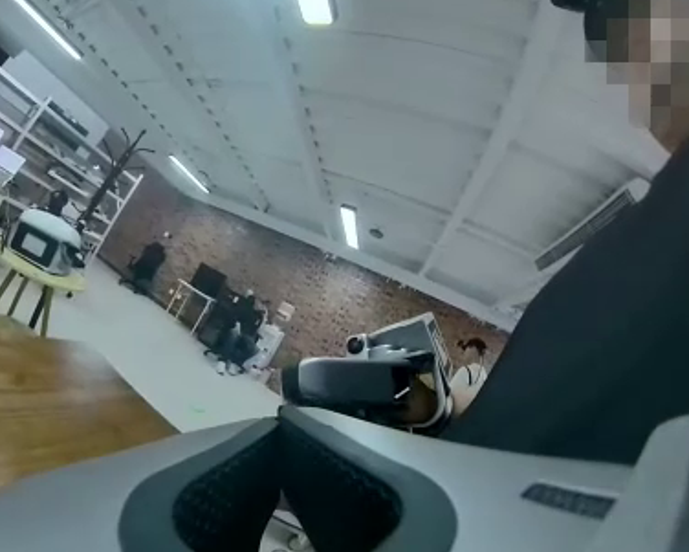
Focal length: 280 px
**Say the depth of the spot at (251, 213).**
It's roughly 5.01 metres from the lens.

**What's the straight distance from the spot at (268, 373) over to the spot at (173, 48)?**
About 4.51 metres, straight-line.

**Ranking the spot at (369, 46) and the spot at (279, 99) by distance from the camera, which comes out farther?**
I'd go with the spot at (279, 99).

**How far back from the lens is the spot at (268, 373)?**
4.15 metres or so.

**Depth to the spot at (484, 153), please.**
Roughly 2.03 metres.

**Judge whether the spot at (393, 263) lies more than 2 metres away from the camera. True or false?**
True

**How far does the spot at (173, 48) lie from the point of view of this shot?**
About 1.97 metres from the camera.

